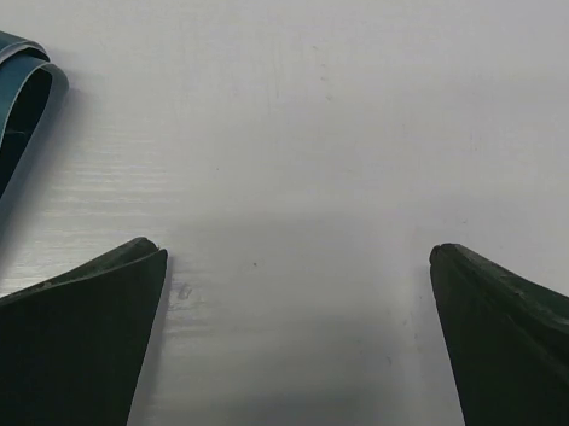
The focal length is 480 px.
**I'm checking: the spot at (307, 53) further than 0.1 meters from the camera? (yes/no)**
Yes

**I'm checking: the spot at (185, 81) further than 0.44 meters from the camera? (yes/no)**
No

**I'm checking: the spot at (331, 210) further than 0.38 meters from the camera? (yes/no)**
No

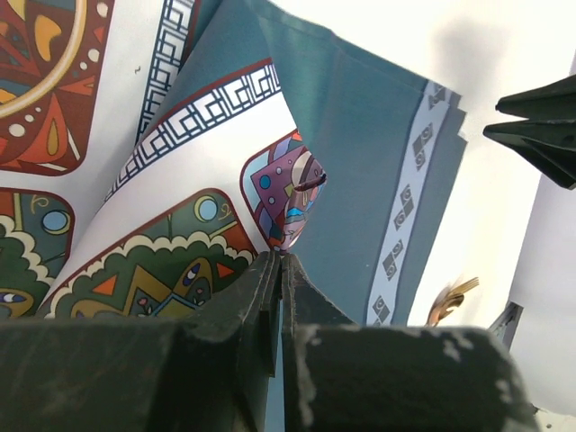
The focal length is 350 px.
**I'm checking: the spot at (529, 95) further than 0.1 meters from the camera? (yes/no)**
Yes

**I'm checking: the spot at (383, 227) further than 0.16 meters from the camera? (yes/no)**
Yes

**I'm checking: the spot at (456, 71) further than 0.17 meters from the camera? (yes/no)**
Yes

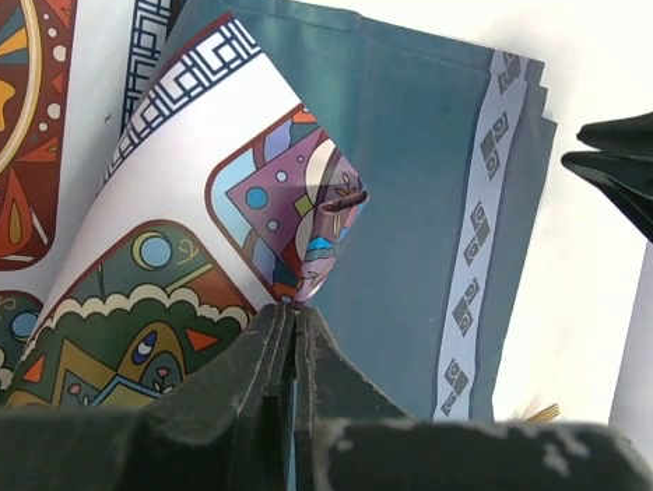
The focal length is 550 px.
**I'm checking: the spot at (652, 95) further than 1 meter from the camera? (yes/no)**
No

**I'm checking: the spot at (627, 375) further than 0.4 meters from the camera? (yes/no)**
Yes

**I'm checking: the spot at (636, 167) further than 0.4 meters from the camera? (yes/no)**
No

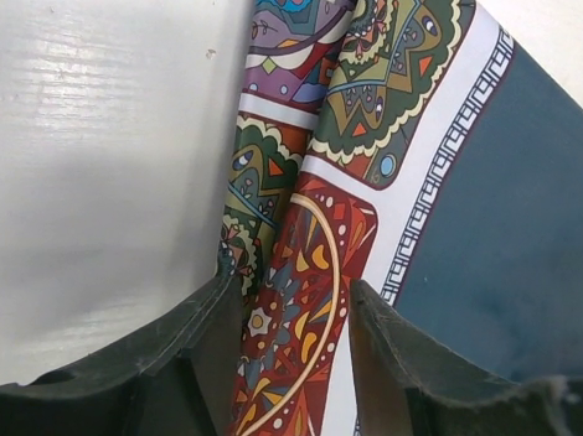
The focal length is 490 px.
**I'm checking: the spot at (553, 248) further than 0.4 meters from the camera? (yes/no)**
No

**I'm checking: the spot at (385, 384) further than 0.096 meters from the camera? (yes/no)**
No

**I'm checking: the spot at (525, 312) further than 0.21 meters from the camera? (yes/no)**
Yes

